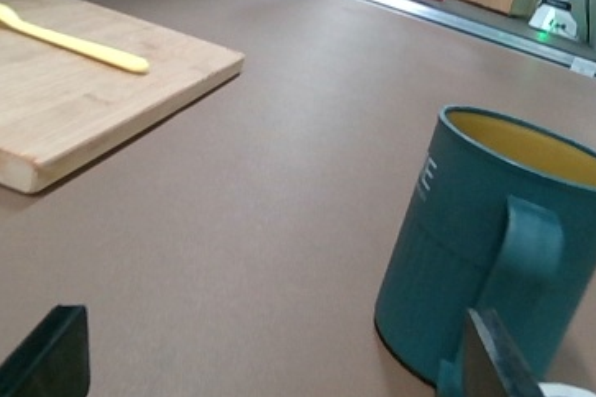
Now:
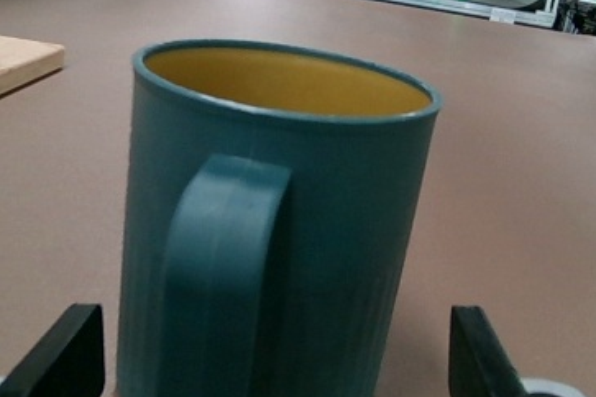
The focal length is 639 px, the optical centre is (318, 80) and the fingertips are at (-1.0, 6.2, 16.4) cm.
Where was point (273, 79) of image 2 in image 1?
[529, 147]
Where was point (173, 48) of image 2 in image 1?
[462, 110]
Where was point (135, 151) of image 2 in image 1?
[436, 179]
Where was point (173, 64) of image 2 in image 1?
[465, 123]
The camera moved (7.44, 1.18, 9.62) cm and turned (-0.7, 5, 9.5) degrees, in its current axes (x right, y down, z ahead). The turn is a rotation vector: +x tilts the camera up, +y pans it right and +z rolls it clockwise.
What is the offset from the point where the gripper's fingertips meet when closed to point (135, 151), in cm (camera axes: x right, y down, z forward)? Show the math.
Same point in image 1: (436, 179)
Lens distortion: small
With the camera's turn undone = (436, 179) rotated by (0.7, -5, -9.5) degrees = (393, 154)
Parallax in x = 393 − 135 = 258 px
Pixels from centre = 393 − 318 = 75 px
Depth = (focal length × move right − pixels from centre × move ahead) / parallax = (639 × 7.44 − 75 × 9.62) / 258 = (4754.16 − 721.5) / 258 = 4032.66 / 258 = 15.6 cm
Right of the camera = (x − centre x) × depth / focal length = (135 − 318) × 15.6 / 639 = -4.5 cm
Down from the camera = (y − centre y) × depth / focal length = (151 − 80) × 15.6 / 639 = 1.7 cm
Offset = (right, down, depth) − fingertips = (-4.5, 1.7, 15.6) − (-1.0, 6.2, 16.4) = (-3.5, -4.5, -0.8) cm
Between the fingers? no
